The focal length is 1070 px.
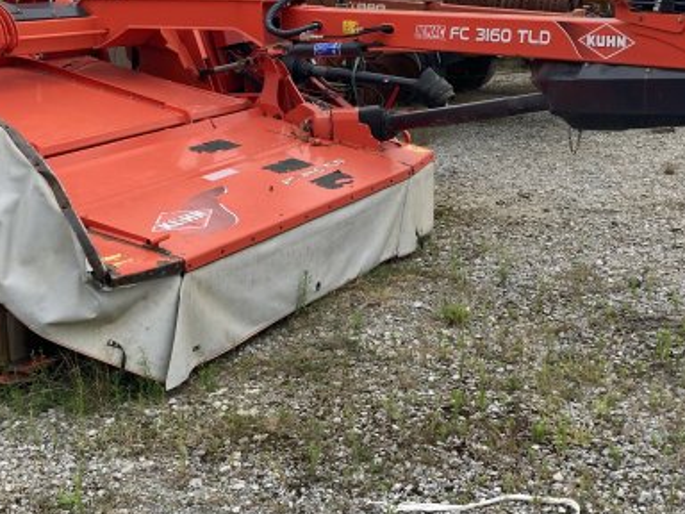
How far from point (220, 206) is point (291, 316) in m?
0.59

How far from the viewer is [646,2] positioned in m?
3.84

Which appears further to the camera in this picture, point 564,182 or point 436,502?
point 564,182

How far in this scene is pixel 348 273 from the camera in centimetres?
479

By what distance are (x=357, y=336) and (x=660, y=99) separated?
1.48 m

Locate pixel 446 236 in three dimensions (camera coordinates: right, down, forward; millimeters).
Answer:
(565, -114, 5776)

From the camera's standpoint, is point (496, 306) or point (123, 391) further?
point (496, 306)

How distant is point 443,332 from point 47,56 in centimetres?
255

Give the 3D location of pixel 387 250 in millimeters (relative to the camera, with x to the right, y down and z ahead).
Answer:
(218, -33, 5108)

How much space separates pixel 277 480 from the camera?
130 inches

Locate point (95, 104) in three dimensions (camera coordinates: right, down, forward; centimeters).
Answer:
(-117, -73, 503)

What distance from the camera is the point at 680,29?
373 cm

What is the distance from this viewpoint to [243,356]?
4.12 metres

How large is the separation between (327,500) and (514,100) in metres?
1.87

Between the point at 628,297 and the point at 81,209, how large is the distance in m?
2.42

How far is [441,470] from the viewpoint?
334cm

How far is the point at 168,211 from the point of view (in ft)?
13.4

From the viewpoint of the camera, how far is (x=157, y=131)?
4.90 m

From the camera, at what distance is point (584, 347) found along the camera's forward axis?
4235mm

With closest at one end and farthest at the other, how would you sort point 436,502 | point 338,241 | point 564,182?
point 436,502 → point 338,241 → point 564,182

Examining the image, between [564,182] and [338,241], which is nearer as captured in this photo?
[338,241]

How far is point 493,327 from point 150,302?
149 centimetres

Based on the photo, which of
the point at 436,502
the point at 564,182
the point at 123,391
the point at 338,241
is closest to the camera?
the point at 436,502
